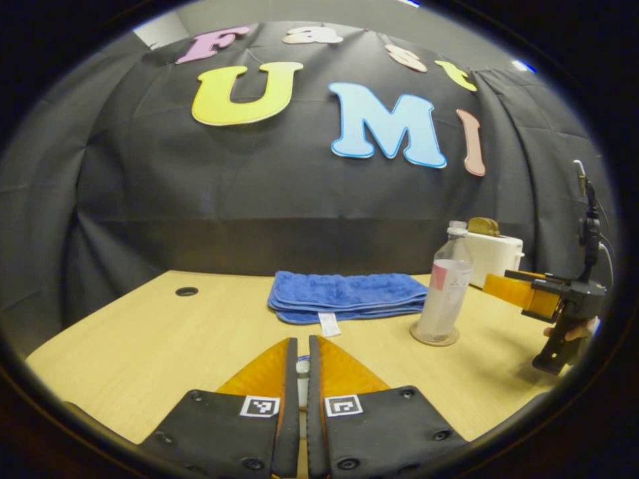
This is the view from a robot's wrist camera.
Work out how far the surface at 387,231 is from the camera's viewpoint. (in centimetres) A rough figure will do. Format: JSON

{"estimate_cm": 62}

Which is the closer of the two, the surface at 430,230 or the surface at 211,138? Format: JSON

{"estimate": "surface at 211,138"}

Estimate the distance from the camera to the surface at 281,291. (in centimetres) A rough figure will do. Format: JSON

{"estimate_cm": 43}

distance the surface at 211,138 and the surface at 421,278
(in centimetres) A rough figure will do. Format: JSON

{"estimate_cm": 80}

